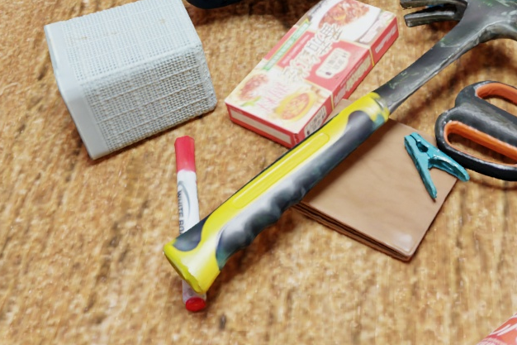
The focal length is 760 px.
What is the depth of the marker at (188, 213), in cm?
55.1
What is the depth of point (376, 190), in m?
0.54
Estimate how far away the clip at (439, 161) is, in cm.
54.1
